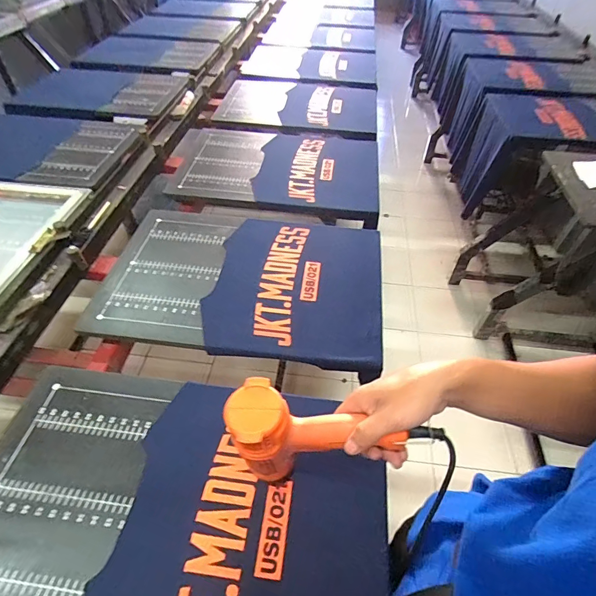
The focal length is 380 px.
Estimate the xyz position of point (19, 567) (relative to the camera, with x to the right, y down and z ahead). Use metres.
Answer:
(-0.359, 0.348, 0.488)

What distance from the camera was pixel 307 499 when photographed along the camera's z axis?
1.779 feet

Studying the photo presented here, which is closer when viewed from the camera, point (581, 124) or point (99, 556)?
point (99, 556)

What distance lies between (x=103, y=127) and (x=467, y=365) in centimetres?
151.8

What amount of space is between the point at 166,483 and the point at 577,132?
172.4cm

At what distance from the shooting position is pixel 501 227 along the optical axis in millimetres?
1931

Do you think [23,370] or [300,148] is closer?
[23,370]

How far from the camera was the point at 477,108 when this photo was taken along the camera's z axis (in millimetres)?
1640

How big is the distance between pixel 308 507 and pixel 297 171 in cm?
97.0

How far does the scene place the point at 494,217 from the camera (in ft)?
8.414

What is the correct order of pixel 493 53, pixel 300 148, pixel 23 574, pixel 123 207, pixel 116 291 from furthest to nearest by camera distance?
pixel 493 53
pixel 300 148
pixel 123 207
pixel 116 291
pixel 23 574

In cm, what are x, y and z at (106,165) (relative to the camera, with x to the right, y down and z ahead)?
(-59.7, -41.4, 118.2)

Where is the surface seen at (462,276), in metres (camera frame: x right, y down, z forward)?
(0.908, -0.117, 2.093)

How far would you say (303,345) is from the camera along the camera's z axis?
2.384 ft

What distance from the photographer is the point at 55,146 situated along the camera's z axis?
1327 mm

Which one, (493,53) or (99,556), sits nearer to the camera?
(99,556)

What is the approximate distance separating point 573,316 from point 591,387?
193.9cm

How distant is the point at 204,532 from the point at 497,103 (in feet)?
5.909

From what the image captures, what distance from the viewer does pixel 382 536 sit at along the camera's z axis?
51.4 centimetres

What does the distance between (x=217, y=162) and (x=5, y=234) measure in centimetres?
61.6

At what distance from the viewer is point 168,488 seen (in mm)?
551

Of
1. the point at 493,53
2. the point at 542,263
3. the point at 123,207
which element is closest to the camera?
the point at 123,207

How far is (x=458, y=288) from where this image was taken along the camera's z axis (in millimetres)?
2097
